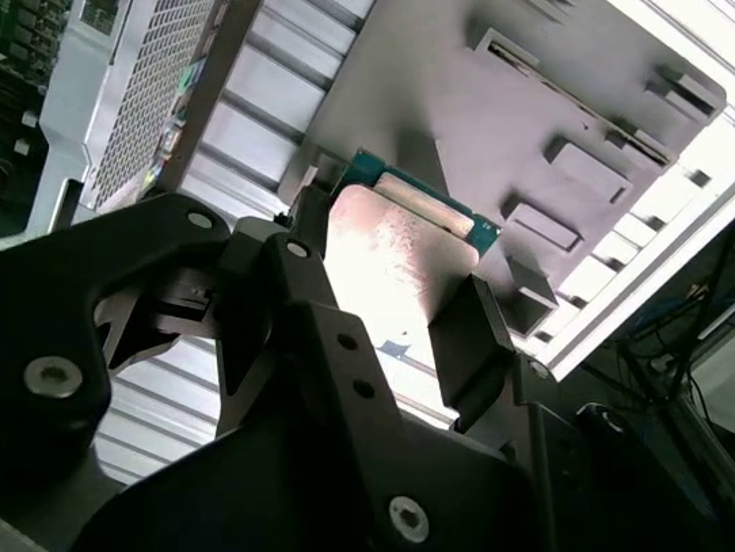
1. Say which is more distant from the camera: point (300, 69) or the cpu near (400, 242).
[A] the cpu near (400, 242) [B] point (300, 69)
[B]
